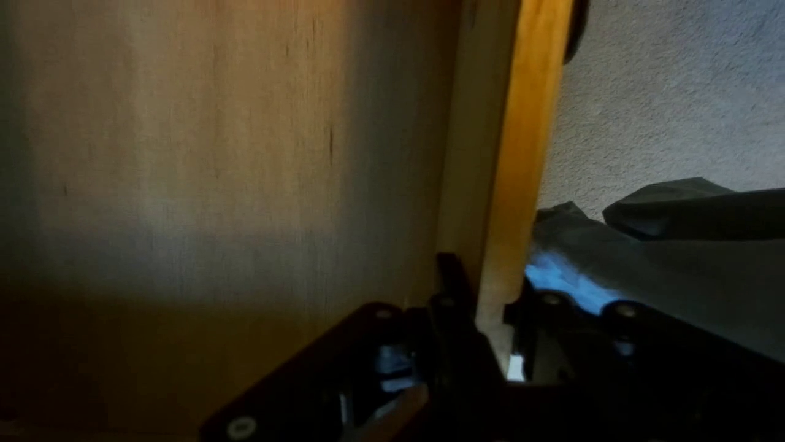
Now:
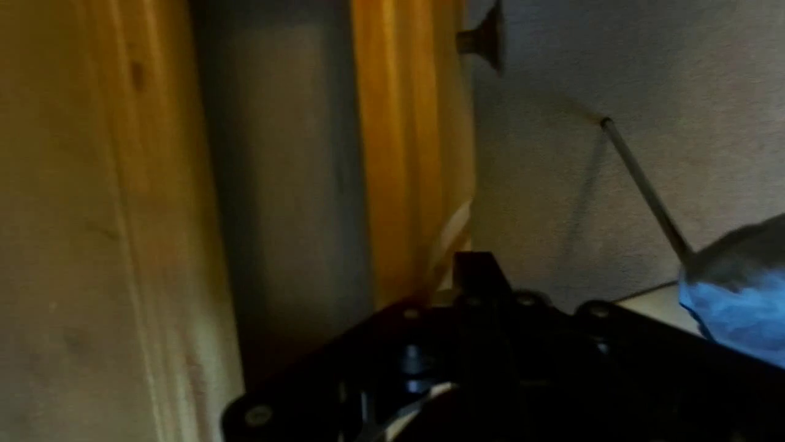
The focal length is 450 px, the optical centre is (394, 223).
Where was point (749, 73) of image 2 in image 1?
[575, 68]
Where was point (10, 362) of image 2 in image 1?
out of view
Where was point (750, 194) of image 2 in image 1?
[563, 174]
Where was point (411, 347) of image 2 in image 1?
on the gripper
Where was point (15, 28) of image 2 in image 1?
out of view
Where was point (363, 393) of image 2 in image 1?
on the gripper
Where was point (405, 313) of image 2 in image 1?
on the gripper
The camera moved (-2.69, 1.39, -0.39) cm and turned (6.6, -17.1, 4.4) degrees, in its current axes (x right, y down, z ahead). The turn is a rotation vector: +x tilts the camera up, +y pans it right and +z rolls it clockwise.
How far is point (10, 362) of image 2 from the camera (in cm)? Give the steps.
Match in image 1: out of view, so can't triangulate
Depth ≈ 14.0 cm
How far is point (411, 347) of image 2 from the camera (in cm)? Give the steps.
Match in image 1: it moves with the camera, so can't triangulate
Depth ≈ 11.5 cm
